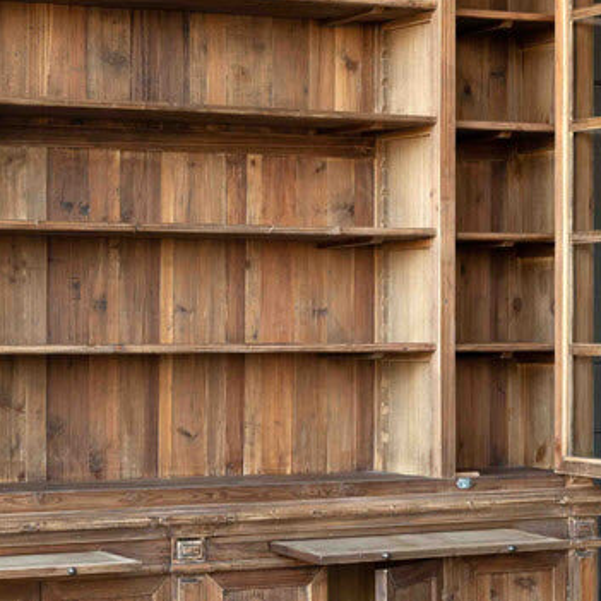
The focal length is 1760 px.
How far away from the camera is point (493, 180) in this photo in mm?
5666

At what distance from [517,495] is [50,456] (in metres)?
1.40

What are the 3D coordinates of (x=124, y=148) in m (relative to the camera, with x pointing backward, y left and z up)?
(-5.18, 0.52, 0.45)

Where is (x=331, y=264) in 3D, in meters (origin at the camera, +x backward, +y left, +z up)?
(-5.46, -0.09, 0.11)

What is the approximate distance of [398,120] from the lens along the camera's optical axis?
204 inches

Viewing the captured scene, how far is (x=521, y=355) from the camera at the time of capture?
223 inches

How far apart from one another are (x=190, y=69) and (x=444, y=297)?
1.02 metres

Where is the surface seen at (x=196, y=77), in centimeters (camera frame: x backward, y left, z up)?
(-527, 31, 67)

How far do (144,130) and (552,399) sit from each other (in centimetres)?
156

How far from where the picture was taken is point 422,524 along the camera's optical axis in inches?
203

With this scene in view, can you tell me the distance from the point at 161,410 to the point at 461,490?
3.02ft

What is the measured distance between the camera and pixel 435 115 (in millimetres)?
5227

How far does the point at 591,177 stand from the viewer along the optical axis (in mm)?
5357

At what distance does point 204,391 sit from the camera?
5.29 m

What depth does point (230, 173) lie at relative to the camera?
17.5 ft

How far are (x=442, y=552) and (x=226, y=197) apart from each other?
1.26m

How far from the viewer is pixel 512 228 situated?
18.7 ft

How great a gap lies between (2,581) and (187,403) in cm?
94
